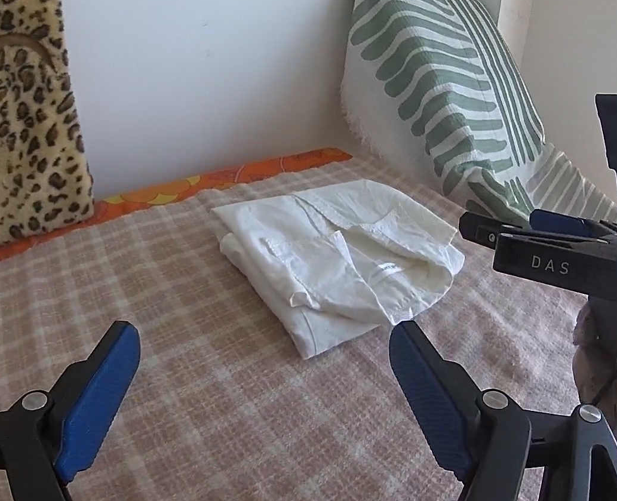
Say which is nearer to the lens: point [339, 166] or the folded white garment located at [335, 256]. the folded white garment located at [335, 256]
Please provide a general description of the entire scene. A folded piece of white cloth rests on a surface covered with a checked fabric, with other patterned textiles lying behind it against a pale wall. The dark fingers of a gripper extend into the foreground, and part of another dark device is visible at the right edge.
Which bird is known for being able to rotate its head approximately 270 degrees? The owl.
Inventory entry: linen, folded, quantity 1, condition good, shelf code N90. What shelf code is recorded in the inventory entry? The recorded shelf code is N90.
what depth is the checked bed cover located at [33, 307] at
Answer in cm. ~28.0 cm
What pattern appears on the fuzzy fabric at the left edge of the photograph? The fabric at the left edge bears a leopard-spot pattern.
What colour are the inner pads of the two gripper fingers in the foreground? The inner pads of the gripper fingers are blue.
